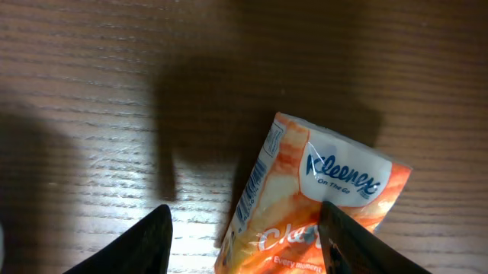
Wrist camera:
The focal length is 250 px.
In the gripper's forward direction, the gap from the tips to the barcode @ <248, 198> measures 0.7 cm.
